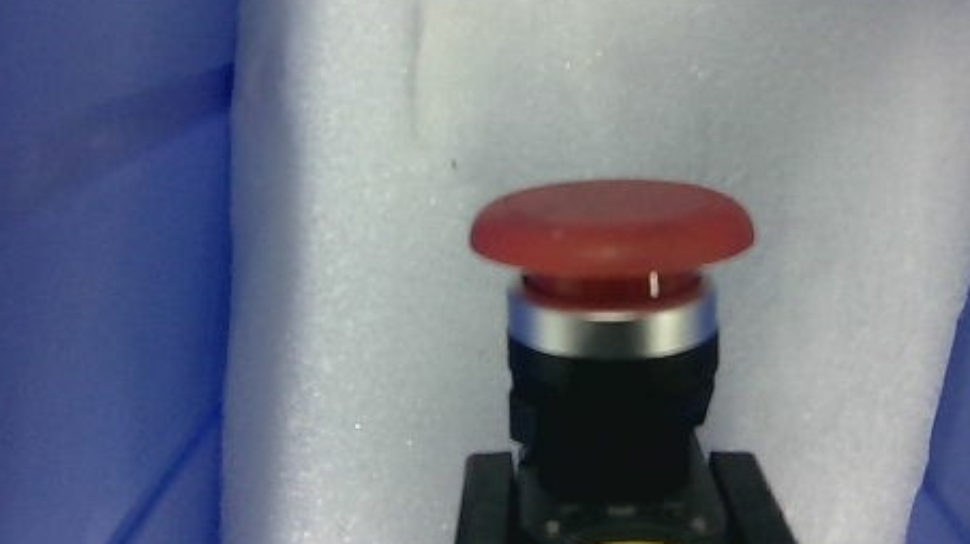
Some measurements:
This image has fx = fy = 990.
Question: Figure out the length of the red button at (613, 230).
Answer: Around 41 mm long.

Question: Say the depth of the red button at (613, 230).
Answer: Estimated at 139 mm.

